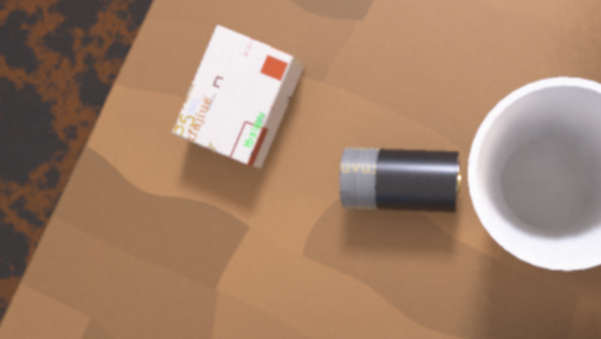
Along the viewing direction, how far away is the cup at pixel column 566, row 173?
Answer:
Around 42.5 cm.
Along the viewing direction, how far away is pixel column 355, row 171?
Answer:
Around 42.2 cm.
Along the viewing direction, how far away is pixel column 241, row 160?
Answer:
Around 44.2 cm.
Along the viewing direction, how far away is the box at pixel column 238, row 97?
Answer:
Around 44.4 cm.
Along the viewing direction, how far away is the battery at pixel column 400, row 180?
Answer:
Around 41.6 cm.
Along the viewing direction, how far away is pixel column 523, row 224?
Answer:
Around 41.7 cm.
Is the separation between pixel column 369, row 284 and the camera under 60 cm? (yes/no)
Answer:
Yes.
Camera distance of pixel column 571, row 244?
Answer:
Around 36.4 cm.
